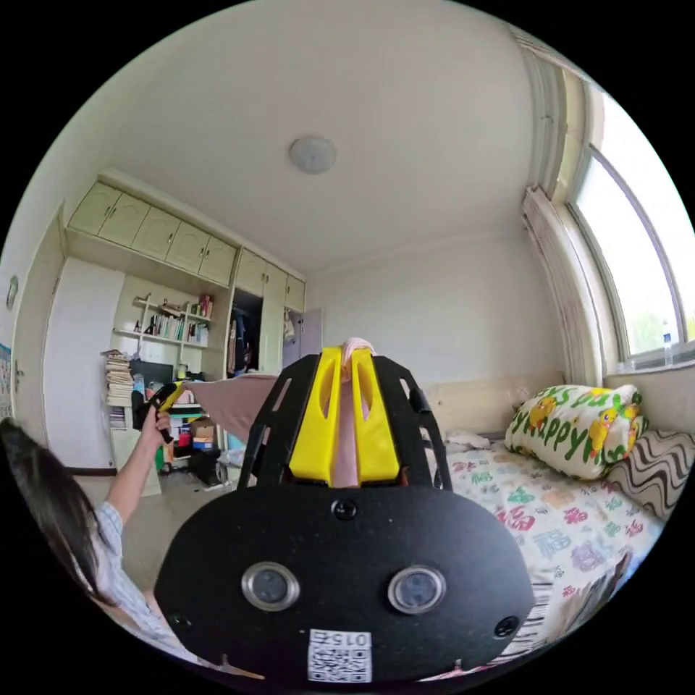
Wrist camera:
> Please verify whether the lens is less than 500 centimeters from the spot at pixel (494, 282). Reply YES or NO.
YES
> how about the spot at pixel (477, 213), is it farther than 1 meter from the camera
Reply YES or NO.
YES
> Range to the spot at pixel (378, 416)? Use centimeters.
The camera is 7.6 centimeters from the spot at pixel (378, 416).
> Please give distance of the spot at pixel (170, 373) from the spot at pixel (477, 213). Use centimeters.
About 428.1 centimeters, straight-line.
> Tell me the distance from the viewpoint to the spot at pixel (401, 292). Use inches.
Roughly 110.4 inches from the viewpoint.
